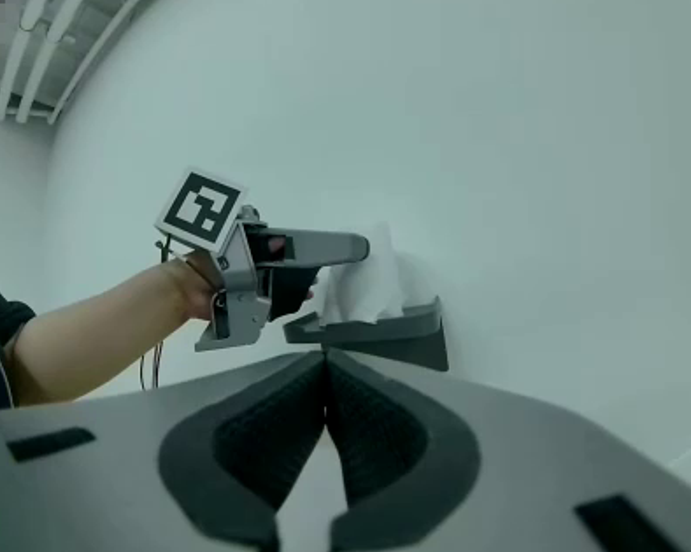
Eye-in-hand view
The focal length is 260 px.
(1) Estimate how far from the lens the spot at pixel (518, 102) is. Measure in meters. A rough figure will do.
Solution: 0.27m
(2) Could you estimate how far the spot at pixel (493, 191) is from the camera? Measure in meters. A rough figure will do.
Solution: 0.30m
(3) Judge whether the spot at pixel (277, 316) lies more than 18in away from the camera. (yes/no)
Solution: no
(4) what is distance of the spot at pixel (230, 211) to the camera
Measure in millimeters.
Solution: 200mm
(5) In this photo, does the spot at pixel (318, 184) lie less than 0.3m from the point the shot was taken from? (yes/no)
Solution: no
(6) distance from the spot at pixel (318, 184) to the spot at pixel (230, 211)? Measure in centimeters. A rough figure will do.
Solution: 20cm
